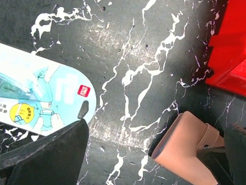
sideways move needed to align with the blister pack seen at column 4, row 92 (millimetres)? 145 millimetres to the left
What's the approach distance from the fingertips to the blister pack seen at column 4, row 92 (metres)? 0.065 metres
